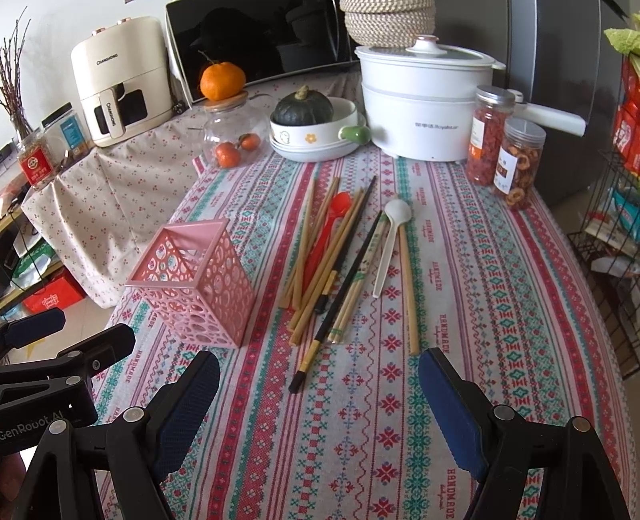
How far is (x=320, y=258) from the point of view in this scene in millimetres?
335

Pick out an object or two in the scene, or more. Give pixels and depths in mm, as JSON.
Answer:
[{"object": "patterned tablecloth", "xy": [360, 440], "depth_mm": 198}, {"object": "white spoon", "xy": [394, 224], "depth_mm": 348}, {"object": "dark squash", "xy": [304, 108], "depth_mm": 429}, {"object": "red spoon", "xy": [338, 208], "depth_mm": 381}, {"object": "pink openwork basket", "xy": [208, 304], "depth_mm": 216}, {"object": "white electric pot", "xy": [420, 104], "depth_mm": 360}]

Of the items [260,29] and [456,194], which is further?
[260,29]

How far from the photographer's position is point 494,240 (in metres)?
0.321

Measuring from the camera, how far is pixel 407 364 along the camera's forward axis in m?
0.237

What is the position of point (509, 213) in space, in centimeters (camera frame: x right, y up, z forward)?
(26.5, 7.8, 35.0)

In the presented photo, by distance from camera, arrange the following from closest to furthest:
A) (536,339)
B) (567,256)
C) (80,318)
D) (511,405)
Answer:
(511,405) < (536,339) < (567,256) < (80,318)

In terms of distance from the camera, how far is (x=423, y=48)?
0.355 meters

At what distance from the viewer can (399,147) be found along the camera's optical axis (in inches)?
17.22

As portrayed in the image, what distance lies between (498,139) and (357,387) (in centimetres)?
36.6

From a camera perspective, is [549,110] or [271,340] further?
[549,110]

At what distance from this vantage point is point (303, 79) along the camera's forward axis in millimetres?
613

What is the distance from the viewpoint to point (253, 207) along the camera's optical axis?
0.414m

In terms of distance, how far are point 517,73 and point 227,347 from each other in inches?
28.48

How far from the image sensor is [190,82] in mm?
480

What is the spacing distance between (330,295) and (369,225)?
0.118 metres

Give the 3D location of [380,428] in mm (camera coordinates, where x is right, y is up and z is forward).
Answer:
(46, -124, 203)

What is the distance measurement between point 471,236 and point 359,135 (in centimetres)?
22.0
